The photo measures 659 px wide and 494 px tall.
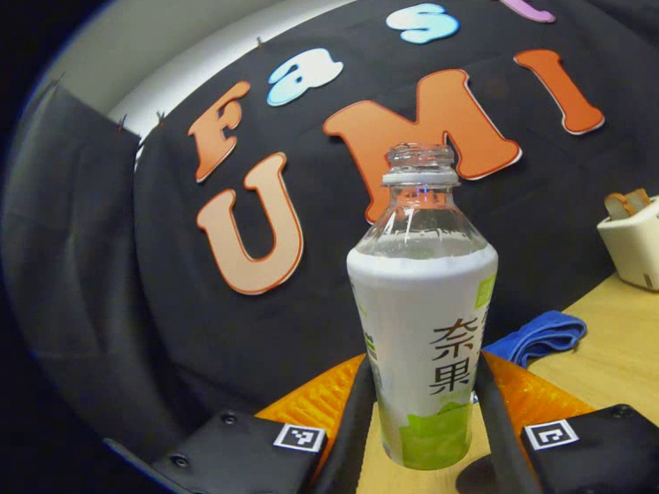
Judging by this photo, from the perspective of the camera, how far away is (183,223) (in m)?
0.776

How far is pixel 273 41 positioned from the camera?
903 millimetres

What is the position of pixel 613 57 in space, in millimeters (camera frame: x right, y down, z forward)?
(666, -580, 268)

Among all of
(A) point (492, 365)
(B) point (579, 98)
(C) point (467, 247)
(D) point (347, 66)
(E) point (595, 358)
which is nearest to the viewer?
(C) point (467, 247)

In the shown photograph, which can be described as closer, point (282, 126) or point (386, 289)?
point (386, 289)

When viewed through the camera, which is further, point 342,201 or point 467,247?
point 342,201

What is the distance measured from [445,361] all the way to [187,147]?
1.107 meters

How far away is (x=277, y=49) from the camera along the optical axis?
2.806 ft

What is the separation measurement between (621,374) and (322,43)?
3.956ft

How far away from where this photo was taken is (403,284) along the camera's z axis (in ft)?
0.270

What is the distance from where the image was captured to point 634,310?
24.7cm

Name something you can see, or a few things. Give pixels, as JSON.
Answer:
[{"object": "upright water bottle", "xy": [425, 325]}]

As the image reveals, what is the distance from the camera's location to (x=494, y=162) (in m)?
0.473

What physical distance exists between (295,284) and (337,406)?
1.639 ft

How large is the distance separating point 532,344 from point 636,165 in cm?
52.1

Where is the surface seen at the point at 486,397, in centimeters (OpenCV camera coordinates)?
(5.6, 7.1, 8.6)

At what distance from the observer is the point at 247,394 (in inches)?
24.39

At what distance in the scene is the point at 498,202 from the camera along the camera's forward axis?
0.479 meters
